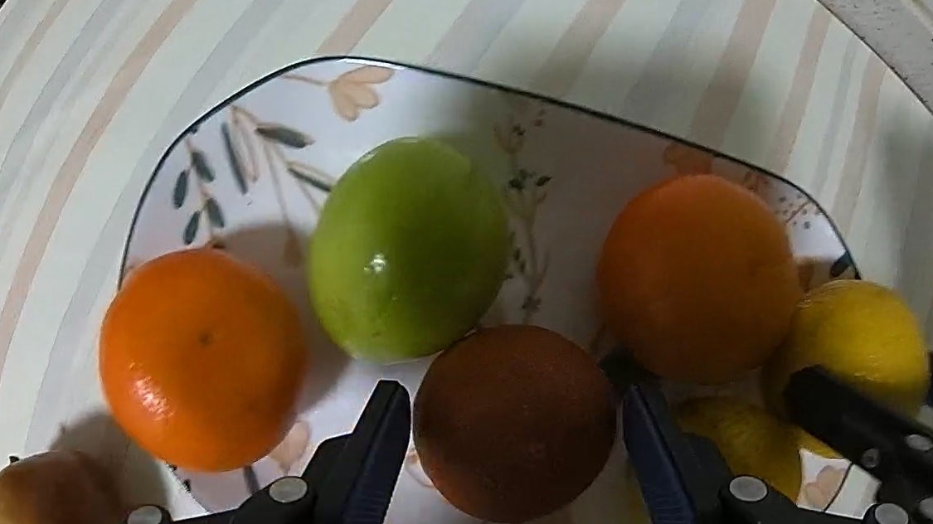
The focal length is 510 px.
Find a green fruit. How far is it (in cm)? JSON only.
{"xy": [410, 242], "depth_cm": 11.8}
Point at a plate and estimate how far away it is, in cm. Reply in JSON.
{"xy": [245, 182], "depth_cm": 15.3}
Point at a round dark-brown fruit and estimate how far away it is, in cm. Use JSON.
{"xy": [512, 410], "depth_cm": 10.9}
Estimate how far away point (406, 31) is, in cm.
18.2
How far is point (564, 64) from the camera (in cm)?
19.1
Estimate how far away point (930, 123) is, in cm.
22.9
